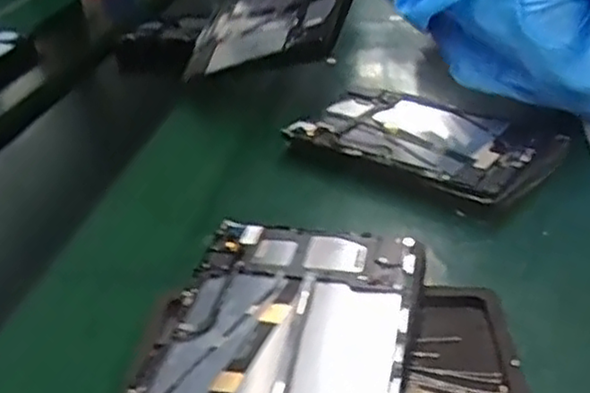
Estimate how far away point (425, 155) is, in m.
0.719
